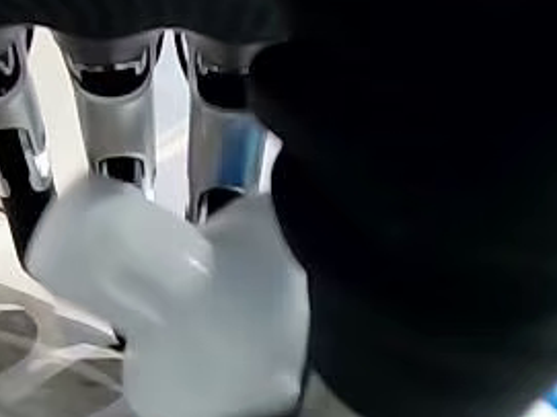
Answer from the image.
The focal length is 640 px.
camera distance: the spot at pixel <118, 198> less than the spot at pixel <414, 389>? (Y/N)
N
Check whether the spot at pixel <124, 89> lies at a greater depth than the spot at pixel <479, 323>. (Y/N)
Y
Compute the depth of the spot at pixel <149, 360> in camera coordinates. Tell me briefly.
Approximately 4.4 inches.
Looking at this photo, what's the depth of the spot at pixel <268, 251>? Tell me briefly.
Somewhere near 4.0 inches.
Depth estimate for the spot at pixel <319, 325>, please. Tell me briefly.
The camera is 3.1 inches from the spot at pixel <319, 325>.
